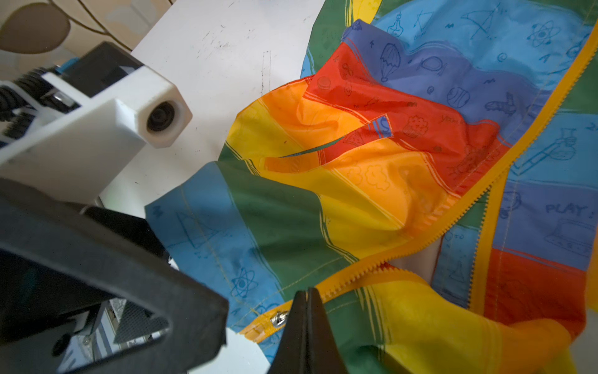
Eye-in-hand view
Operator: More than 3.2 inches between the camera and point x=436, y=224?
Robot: Yep
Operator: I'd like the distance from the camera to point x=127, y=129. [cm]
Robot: Looks like 9.1 centimetres.
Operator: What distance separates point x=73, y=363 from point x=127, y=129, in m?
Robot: Close to 0.326 metres.
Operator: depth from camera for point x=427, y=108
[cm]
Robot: Somewhere near 17.3 centimetres.
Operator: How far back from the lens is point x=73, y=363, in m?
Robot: 0.242 metres or so.
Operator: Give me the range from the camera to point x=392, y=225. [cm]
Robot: Somewhere near 16.4 centimetres.
